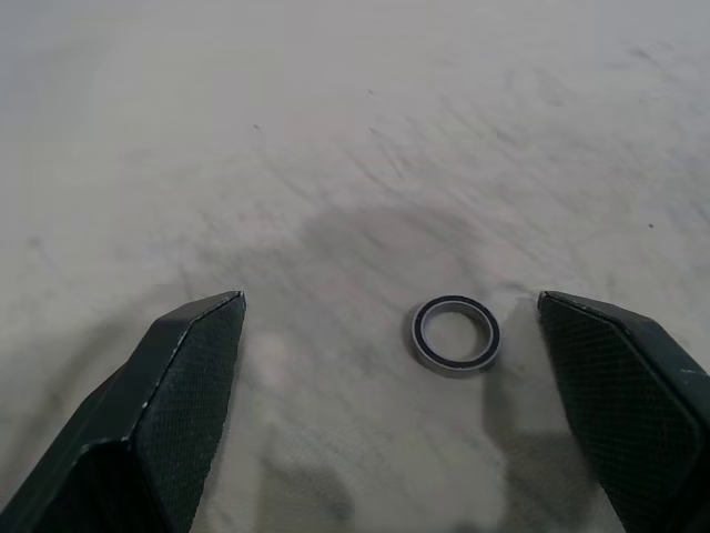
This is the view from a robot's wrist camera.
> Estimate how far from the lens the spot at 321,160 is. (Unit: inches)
Approximately 5.7 in.
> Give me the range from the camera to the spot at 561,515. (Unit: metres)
Approximately 0.081 m.
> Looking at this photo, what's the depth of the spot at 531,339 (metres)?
Approximately 0.103 m.
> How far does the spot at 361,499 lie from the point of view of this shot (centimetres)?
Approximately 8.4 cm.
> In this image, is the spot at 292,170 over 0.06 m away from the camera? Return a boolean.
True
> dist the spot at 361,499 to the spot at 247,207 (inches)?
Approximately 3.4 in.
